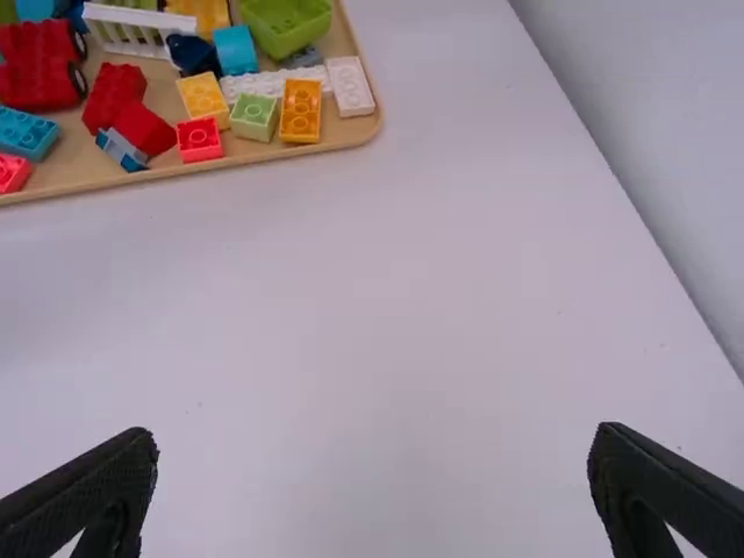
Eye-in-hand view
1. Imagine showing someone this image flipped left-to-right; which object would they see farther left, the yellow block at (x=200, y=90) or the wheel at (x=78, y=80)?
the yellow block
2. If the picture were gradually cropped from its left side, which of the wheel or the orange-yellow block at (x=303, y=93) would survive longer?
the orange-yellow block
